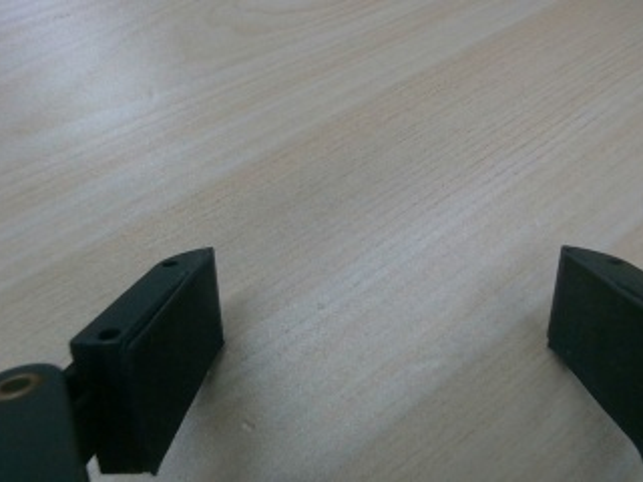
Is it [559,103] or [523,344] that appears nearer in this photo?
[523,344]

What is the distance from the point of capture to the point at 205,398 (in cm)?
9.8

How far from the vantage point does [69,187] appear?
0.420 ft

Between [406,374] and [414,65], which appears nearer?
[406,374]

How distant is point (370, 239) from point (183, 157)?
6.1cm

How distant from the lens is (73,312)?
4.29 inches

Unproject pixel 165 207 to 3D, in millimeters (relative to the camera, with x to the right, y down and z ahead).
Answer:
(-43, -9, 123)

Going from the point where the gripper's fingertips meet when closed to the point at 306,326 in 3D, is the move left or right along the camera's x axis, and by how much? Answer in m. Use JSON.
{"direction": "left", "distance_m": 0.022}

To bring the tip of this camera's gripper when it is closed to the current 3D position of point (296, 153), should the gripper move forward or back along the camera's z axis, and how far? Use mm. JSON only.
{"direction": "forward", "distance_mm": 20}

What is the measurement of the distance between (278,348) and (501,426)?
5.2 centimetres

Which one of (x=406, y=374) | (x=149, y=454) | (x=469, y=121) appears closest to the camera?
(x=149, y=454)

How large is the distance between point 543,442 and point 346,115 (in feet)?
0.341

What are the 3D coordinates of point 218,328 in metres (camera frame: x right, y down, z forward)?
(-0.023, 0.020, 0.101)

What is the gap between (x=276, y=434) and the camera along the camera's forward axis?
93mm

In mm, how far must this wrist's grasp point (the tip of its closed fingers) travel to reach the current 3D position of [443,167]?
36

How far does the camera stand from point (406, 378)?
0.318 feet

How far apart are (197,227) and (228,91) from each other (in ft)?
0.173

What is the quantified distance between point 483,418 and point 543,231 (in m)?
0.053

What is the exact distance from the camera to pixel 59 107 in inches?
5.68

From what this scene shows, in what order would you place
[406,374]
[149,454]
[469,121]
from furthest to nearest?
[469,121] > [406,374] > [149,454]

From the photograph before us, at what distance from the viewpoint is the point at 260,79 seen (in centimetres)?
14.8

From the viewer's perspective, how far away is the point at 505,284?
10.7cm

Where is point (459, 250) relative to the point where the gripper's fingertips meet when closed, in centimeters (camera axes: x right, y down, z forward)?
(1.8, -0.4, 0.1)

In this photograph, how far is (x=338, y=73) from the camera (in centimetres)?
14.8

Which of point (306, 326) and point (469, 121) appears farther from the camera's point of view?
point (469, 121)

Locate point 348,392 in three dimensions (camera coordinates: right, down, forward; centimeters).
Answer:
(0.6, 3.4, 9.6)

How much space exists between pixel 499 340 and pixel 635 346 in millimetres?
36
